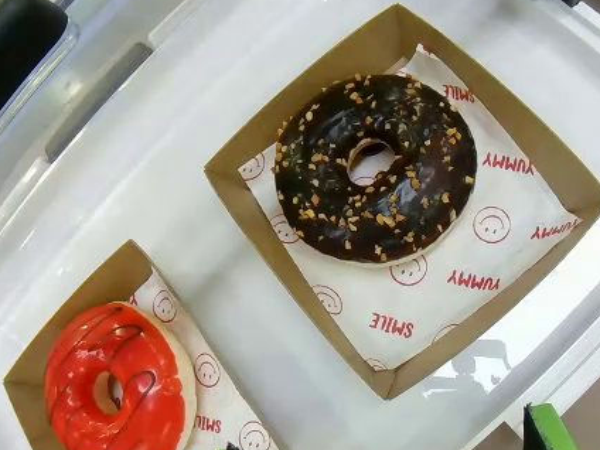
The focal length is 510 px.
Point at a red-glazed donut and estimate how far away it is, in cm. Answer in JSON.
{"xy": [132, 442], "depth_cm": 23.3}
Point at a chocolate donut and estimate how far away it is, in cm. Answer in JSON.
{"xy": [384, 220], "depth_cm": 21.2}
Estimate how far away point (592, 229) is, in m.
0.23
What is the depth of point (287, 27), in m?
0.28
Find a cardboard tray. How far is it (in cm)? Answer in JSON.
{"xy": [387, 41], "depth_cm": 23.9}
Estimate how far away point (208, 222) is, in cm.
27.1
